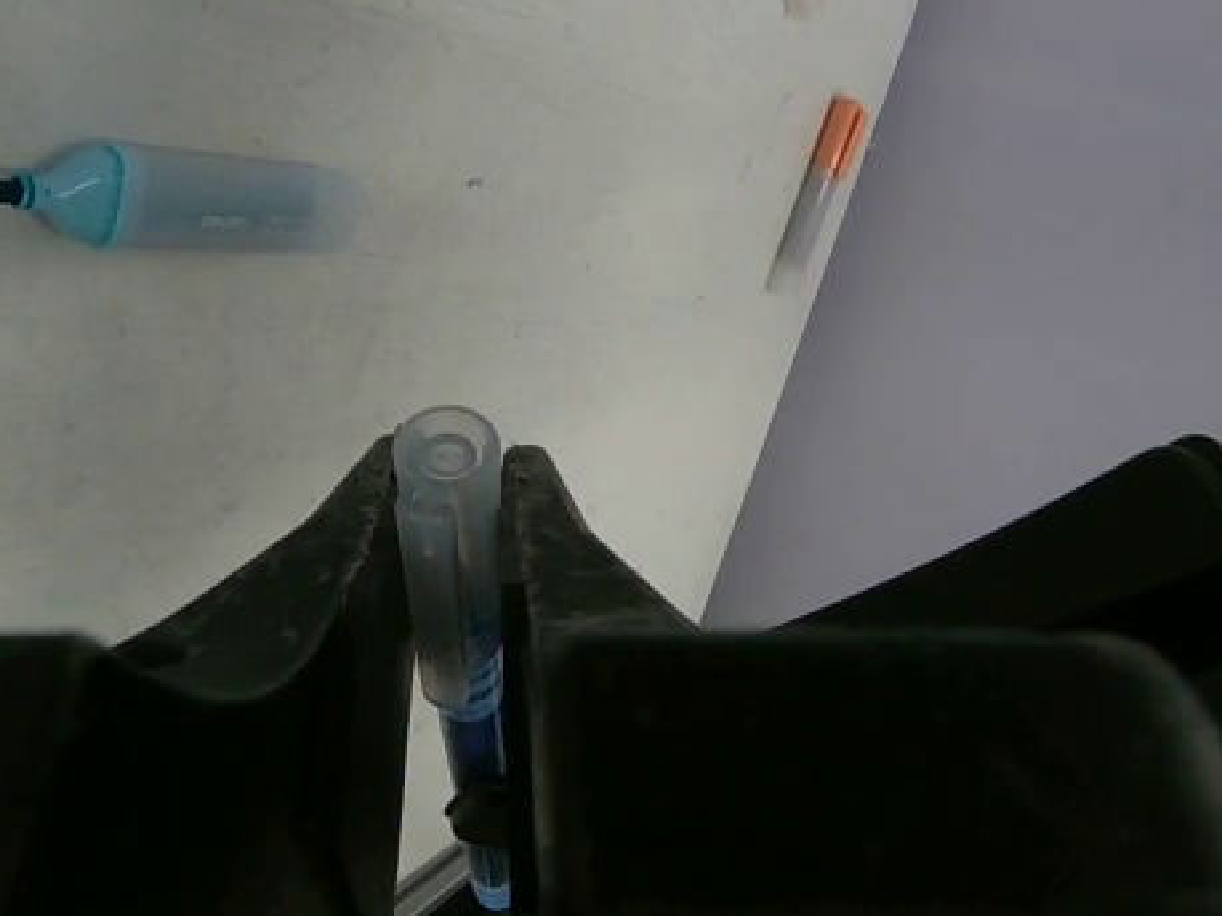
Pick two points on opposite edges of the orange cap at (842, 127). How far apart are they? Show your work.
Physical size ≈ 4.3 cm
Edge pixels: (828, 173), (852, 99)
Apparent size = √((852 − 828)² + (173 − 99)²) = 78 px
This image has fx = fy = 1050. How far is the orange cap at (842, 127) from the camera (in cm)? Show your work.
Distance = focal length × physical size ÷ apparent size = 1050 × 4.3 ÷ 78 = 57.9 cm
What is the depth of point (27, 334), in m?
0.233
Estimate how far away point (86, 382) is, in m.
0.251
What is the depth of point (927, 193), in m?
0.700
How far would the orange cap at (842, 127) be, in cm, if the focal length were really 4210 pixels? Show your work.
Distance = focal length × physical size ÷ apparent size = 4210 × 4.3 ÷ 78 = 232.1 cm
